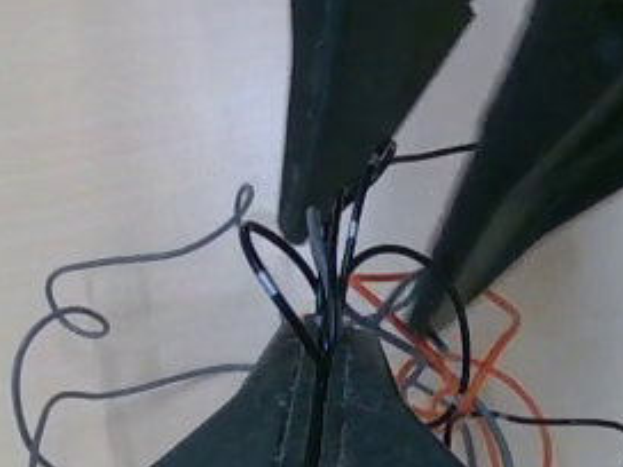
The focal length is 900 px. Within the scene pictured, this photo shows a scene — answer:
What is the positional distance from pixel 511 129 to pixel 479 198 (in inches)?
0.58

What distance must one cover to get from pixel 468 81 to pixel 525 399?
0.100 metres

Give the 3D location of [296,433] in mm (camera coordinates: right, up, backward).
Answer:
(-1, -21, -95)

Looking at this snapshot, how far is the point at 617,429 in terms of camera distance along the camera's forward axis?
0.252 m

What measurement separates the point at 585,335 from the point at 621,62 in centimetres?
15.9

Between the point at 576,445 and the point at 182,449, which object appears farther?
the point at 576,445

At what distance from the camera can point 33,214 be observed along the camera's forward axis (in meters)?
0.293

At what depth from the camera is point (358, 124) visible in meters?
0.175

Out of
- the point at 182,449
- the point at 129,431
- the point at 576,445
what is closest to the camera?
the point at 182,449

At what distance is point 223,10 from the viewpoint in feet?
0.979

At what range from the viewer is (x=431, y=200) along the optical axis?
275 mm

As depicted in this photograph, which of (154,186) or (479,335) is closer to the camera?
(479,335)

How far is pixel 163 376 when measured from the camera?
0.903 ft

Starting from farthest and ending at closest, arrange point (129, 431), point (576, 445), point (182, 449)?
point (129, 431), point (576, 445), point (182, 449)

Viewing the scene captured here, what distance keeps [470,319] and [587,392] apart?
4.0cm

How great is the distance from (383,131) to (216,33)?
0.130 metres

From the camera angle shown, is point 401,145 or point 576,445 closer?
point 576,445

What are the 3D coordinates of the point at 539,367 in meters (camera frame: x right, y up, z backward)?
(0.067, -0.039, -0.258)

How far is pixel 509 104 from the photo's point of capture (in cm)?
12.9

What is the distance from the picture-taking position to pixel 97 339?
0.281 m

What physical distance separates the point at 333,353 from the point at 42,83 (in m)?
0.210

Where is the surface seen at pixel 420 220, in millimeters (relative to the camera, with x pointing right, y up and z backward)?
(34, 4, -274)

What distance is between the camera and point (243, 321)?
275 millimetres
